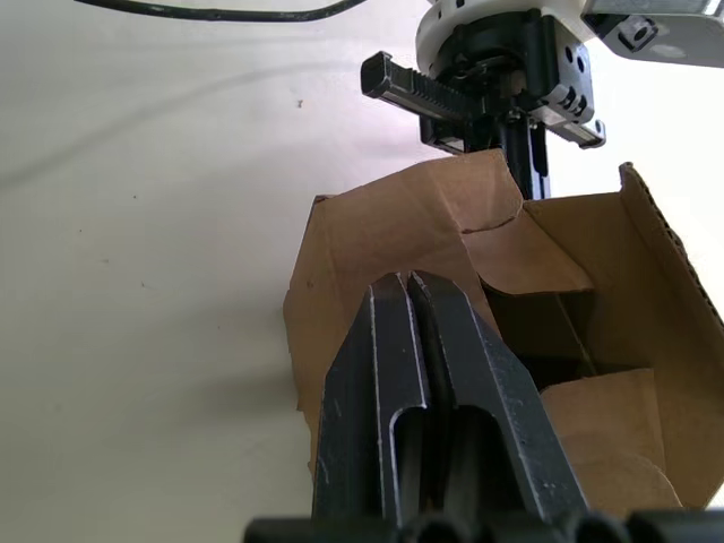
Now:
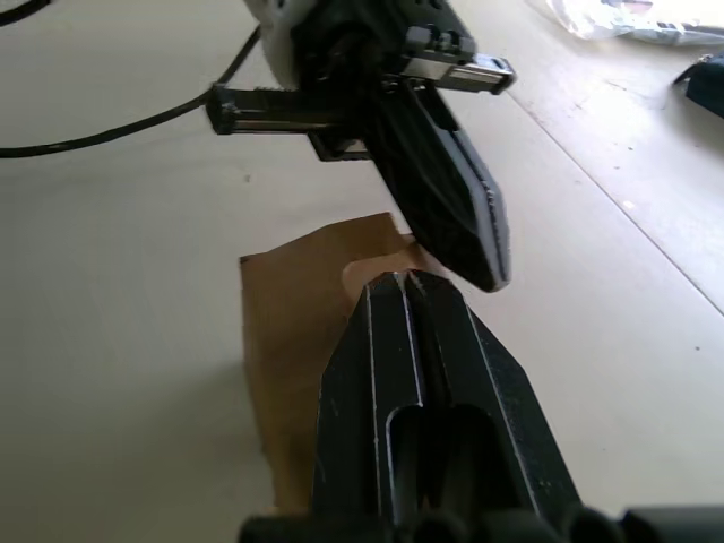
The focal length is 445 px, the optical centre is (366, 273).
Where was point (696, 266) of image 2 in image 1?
out of view
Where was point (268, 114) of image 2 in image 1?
moved
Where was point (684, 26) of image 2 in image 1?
out of view
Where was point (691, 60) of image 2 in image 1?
out of view
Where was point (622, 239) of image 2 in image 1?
[694, 229]
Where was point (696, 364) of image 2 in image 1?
out of view
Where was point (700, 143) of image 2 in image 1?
out of view
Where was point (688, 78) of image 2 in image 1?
out of view
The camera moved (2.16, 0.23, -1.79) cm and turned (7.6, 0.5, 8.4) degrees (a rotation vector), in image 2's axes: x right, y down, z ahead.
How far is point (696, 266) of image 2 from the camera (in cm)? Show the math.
Same point in image 1: out of view, so can't triangulate
Depth ≈ 25.6 cm
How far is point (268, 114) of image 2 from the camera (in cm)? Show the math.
Same point in image 1: it moved, so can't triangulate
Depth ≈ 13.2 cm
